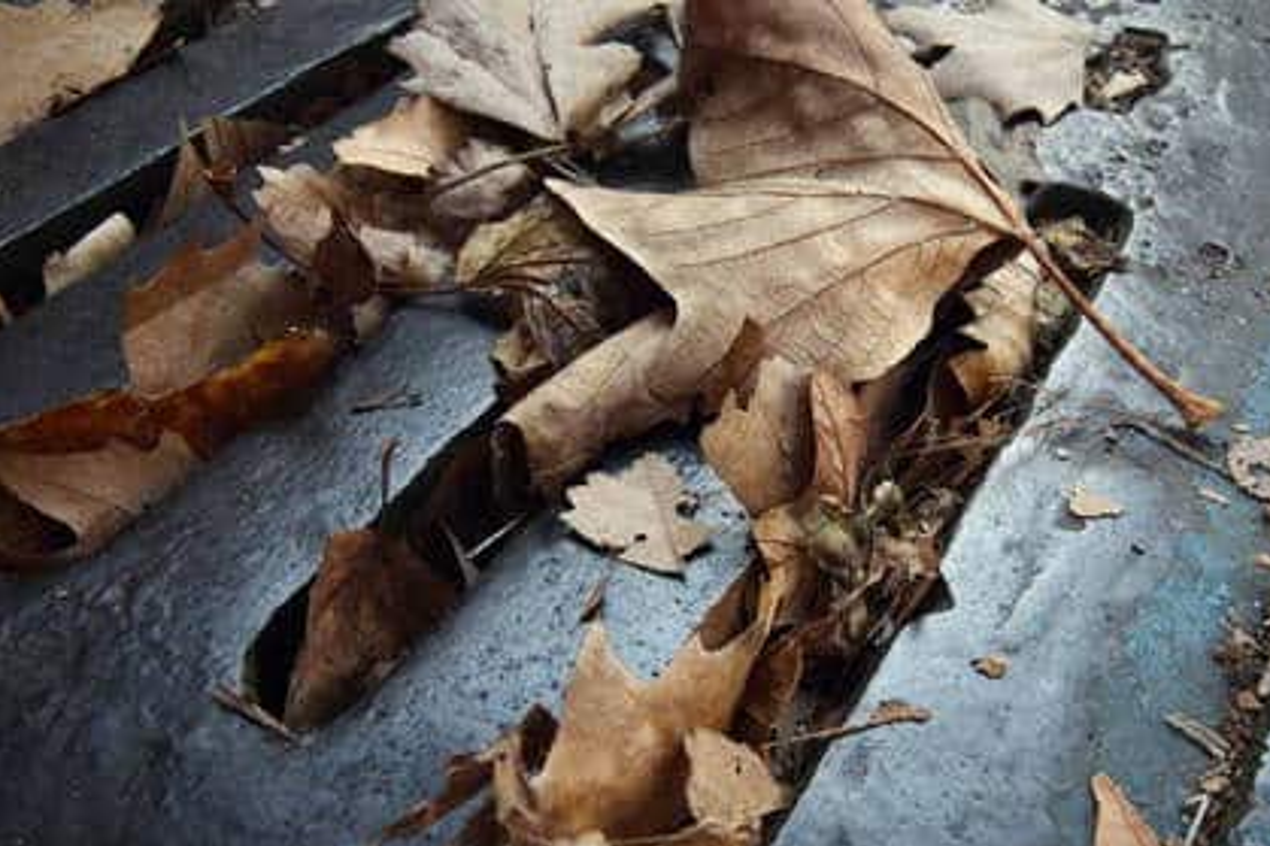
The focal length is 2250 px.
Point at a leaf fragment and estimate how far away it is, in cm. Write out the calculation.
Pixel: (362, 623)
Opposite edges: (295, 729), (407, 544)
Span in the image = sqrt((407 - 295)^2 + (729 - 544)^2) = 216 px
Actual span: about 4.9 cm
Distance = focal length * actual span / span in the image = 2250 * 4.9 / 216 = 51.0 cm
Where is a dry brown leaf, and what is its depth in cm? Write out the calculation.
Pixel: (635, 738)
Opposite edges: (550, 832), (744, 632)
Span in the image = sqrt((744 - 550)^2 + (832 - 632)^2) = 279 px
Actual span: about 5.7 cm
Distance = focal length * actual span / span in the image = 2250 * 5.7 / 279 = 46.0 cm
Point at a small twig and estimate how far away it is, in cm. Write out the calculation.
Pixel: (850, 729)
Opposite edges: (762, 747), (929, 714)
Span in the image = sqrt((929 - 762)^2 + (747 - 714)^2) = 170 px
Actual span: about 3.7 cm
Distance = focal length * actual span / span in the image = 2250 * 3.7 / 170 = 49.0 cm
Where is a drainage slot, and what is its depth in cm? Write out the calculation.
Pixel: (383, 586)
Opposite edges: (262, 714), (492, 416)
Span in the image = sqrt((492 - 262)^2 + (714 - 416)^2) = 376 px
Actual span: about 8.7 cm
Distance = focal length * actual span / span in the image = 2250 * 8.7 / 376 = 52.1 cm
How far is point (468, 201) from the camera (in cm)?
59.4
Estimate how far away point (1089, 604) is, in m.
0.520
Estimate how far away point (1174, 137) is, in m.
0.638
